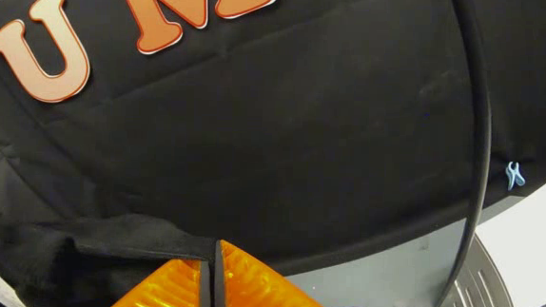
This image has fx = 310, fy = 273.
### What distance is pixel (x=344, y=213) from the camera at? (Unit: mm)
1061 mm.

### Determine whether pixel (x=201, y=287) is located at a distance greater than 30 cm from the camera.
No.

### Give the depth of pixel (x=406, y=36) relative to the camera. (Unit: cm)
74.8 cm.

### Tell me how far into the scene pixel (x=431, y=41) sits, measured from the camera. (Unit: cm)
76.4 cm.

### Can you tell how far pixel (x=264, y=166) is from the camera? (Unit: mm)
909 mm.

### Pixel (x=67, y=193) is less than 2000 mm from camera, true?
Yes.

